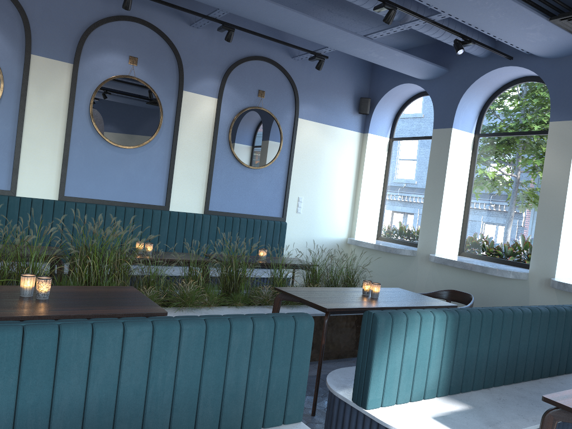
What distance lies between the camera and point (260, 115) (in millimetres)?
6874

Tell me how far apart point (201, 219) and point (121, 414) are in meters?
4.71

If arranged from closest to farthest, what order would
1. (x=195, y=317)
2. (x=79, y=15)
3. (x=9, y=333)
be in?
(x=9, y=333), (x=195, y=317), (x=79, y=15)

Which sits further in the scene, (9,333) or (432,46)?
(432,46)

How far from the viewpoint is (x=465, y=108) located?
21.6 ft

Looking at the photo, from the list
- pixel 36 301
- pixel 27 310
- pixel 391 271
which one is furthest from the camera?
pixel 391 271

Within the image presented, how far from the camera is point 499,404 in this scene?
2.86m

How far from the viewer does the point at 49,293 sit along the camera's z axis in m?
2.91

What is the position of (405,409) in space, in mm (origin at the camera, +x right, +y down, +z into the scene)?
(635, 1032, 2627)

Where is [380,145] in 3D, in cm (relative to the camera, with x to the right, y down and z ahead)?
(153, -112, 803)

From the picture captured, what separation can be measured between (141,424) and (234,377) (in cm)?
41

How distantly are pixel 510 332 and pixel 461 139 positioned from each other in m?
3.99

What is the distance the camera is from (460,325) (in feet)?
9.50

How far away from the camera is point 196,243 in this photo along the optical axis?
6.45m

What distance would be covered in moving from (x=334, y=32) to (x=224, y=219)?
9.00 feet

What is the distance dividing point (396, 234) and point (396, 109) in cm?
202

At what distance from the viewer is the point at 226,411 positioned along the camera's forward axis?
6.82 feet

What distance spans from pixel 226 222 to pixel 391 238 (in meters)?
2.81

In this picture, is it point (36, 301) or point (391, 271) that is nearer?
point (36, 301)

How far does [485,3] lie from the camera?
4.35 meters

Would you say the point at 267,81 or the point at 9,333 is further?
the point at 267,81

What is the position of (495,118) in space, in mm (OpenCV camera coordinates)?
(2775, -1271, 6572)

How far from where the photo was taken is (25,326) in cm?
166
